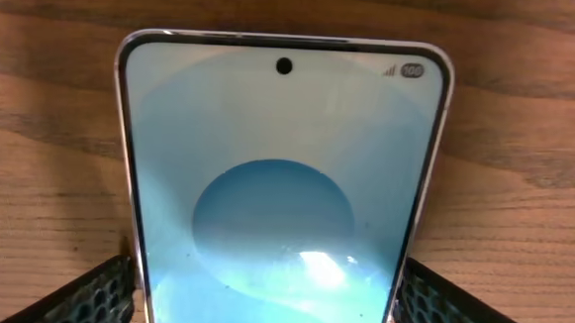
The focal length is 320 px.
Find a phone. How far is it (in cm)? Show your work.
Position in the image: (283, 125)
Endpoints: (129, 184), (427, 184)
Span in pixels = 427 - 129 = 298 px
True span ≈ 7.0 cm
Depth = focal length × true span / span in pixels = 320 × 7.0 / 298 = 7.5 cm
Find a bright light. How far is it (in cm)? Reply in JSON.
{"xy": [325, 271], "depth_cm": 8.4}
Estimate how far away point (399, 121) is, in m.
0.07
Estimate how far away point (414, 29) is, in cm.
7.0
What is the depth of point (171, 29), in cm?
7.0
